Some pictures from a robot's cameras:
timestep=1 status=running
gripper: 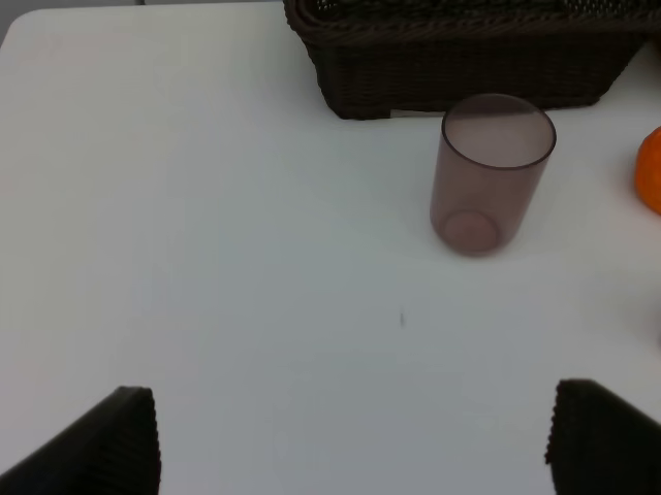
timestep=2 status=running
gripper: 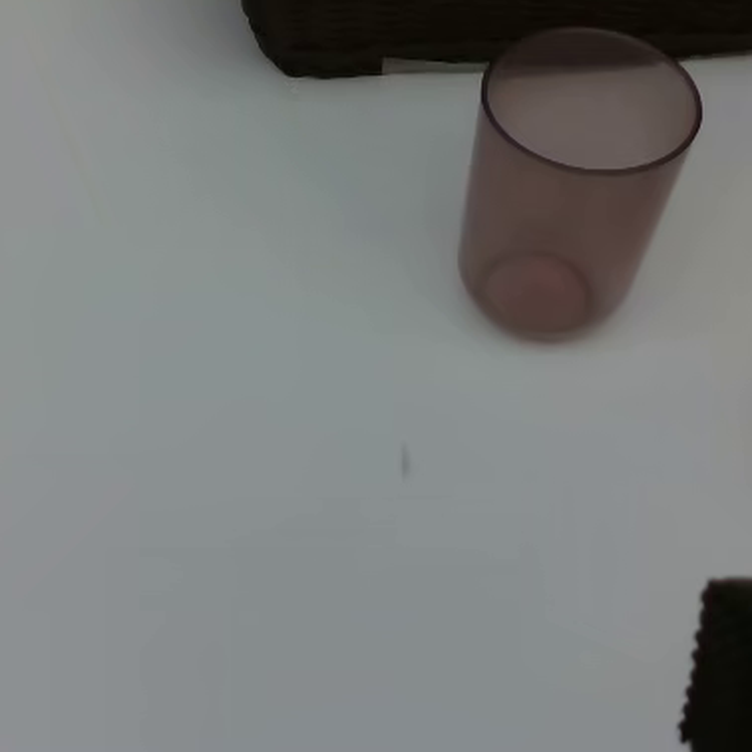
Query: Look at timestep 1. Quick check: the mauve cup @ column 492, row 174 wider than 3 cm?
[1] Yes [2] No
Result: [1]
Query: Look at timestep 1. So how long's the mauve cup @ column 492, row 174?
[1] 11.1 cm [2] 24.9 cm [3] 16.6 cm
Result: [1]
